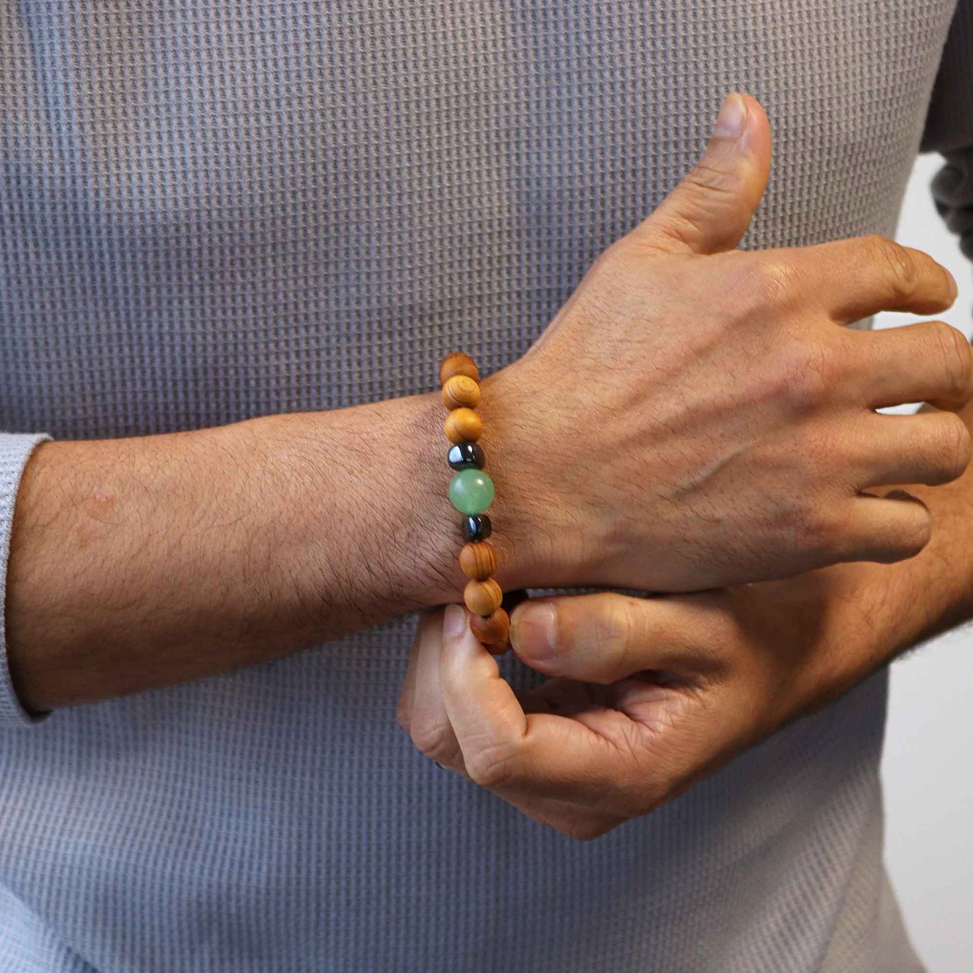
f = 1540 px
The point at 793,229 farther than the point at 716,262 by?
A) 183 millimeters
B) 67 millimeters
C) 111 millimeters
-> B
Taking depth into account, what's the distance between the beaded bracelet at 474,498 and the point at 766,515?
A) 76 millimeters
B) 135 millimeters
-> A
How much distance separates the camera from the beaded bracelet?
A) 377 millimeters
B) 2645 millimeters
C) 1382 millimeters
D) 722 millimeters
-> A
Tell me how far into the scene the point at 416,63 sits, measured from the camera.
A) 599 millimeters
B) 302 millimeters
C) 425 millimeters
D) 844 millimeters
-> C
What's the camera's distance to the point at 766,515?
A) 202 millimeters
B) 754 millimeters
C) 391 millimeters
D) 1454 millimeters
-> C
Find the real distance, not the image one, between the point at 416,63 and the point at 716,262.
A) 105 millimeters
B) 326 millimeters
C) 185 millimeters
-> A
